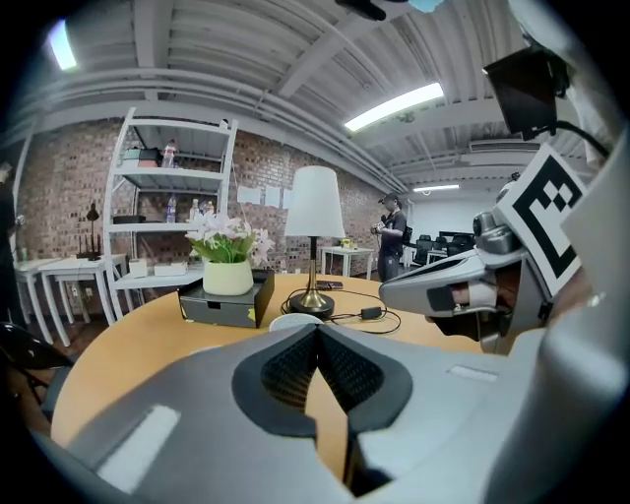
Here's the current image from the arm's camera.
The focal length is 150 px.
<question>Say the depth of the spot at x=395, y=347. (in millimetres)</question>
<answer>63</answer>
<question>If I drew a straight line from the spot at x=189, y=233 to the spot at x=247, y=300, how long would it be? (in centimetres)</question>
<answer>19.8</answer>
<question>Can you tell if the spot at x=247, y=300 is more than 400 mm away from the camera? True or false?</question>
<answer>False</answer>
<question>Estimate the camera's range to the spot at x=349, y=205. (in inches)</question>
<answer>115.6</answer>
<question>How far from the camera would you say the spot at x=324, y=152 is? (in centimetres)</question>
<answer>235.4</answer>
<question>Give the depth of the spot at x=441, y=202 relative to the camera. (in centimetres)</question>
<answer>367.3</answer>
